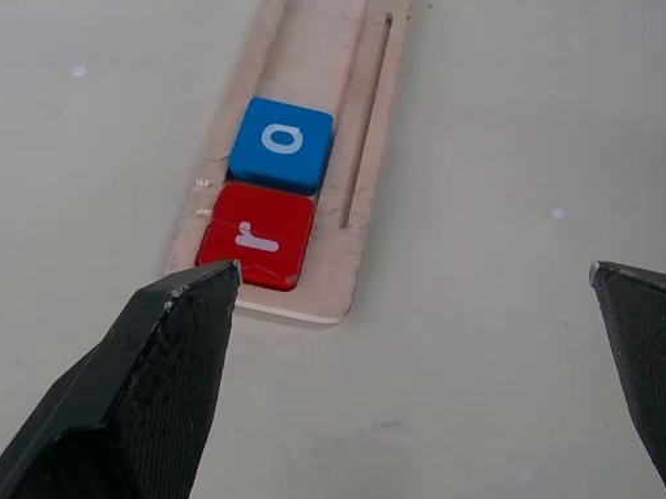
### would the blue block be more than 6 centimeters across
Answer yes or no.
no

